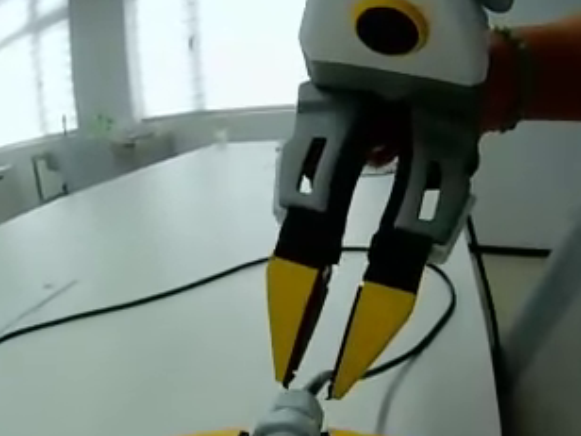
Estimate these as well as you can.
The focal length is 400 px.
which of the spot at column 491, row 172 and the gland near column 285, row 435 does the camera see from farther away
The spot at column 491, row 172
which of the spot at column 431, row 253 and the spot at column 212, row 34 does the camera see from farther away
The spot at column 212, row 34
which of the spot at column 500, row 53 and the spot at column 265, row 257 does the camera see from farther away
The spot at column 265, row 257
